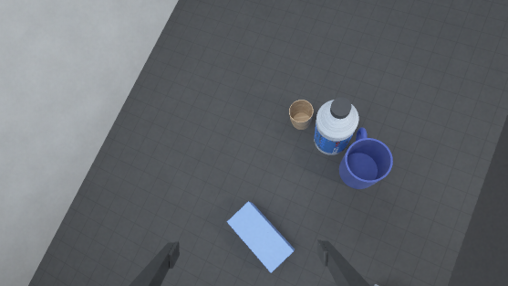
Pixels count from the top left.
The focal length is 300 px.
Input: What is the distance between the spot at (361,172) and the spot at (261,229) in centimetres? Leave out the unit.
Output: 22.7
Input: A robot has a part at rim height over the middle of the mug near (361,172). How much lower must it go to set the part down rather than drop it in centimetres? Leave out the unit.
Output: 9.1
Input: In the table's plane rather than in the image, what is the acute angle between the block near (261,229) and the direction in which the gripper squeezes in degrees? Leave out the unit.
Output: 48
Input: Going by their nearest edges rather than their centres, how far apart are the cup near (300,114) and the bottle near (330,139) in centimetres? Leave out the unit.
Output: 1.5
